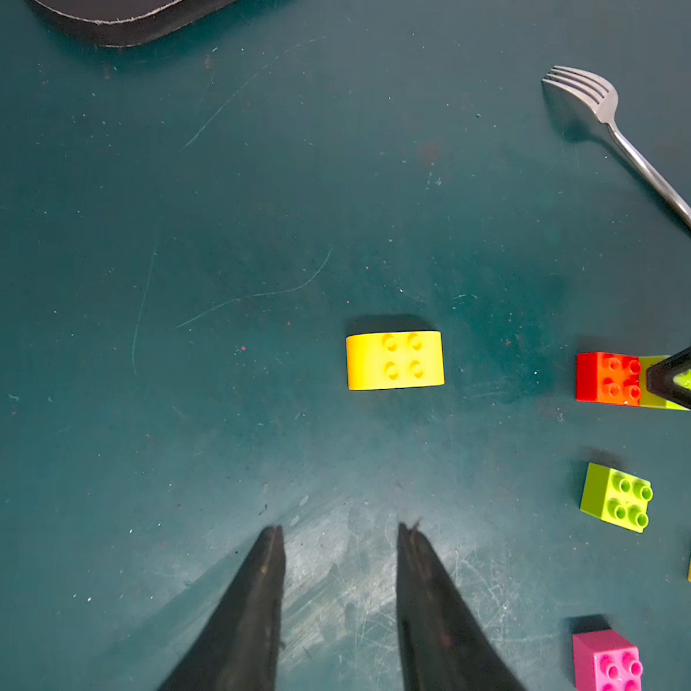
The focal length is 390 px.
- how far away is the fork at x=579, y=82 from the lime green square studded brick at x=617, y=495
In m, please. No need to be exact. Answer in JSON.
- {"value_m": 0.28}
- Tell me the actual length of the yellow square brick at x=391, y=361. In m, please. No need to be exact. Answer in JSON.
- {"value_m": 0.06}
